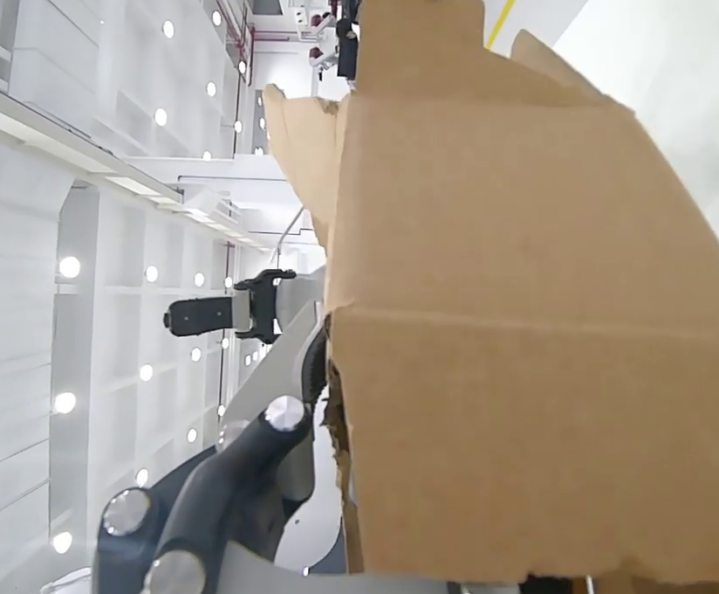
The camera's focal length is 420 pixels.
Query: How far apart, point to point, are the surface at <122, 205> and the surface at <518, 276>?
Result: It comes to 6008 mm.
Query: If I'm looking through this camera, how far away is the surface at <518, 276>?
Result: The surface at <518, 276> sits about 73 mm away.
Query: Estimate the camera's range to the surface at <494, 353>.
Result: The camera is 64 mm from the surface at <494, 353>.
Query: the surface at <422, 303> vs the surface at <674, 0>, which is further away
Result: Probably the surface at <674, 0>.
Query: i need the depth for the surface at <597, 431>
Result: It's about 61 mm away.
